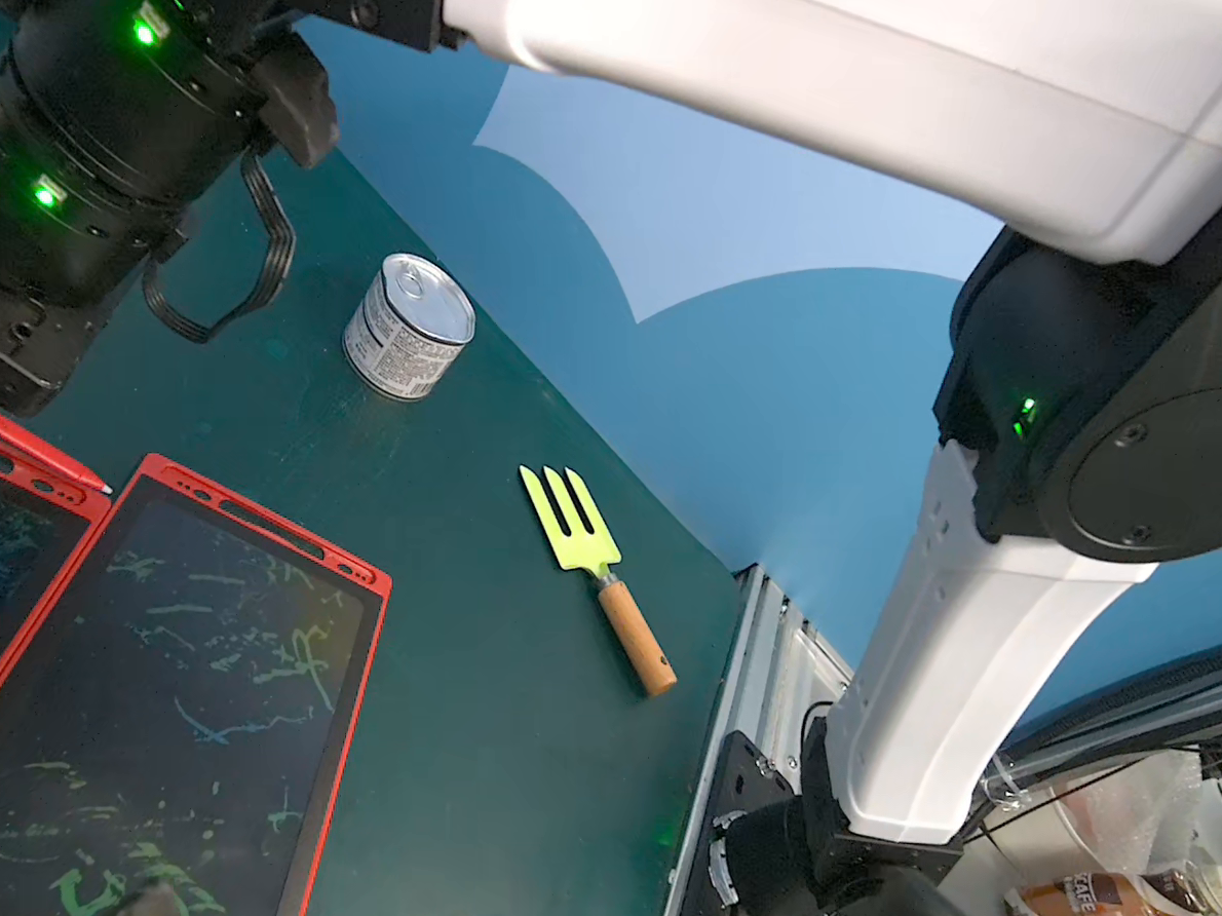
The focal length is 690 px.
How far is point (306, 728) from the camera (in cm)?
32.5
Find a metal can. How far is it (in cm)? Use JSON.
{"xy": [410, 332], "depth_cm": 44.1}
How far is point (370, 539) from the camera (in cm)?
40.5
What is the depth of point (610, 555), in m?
0.528
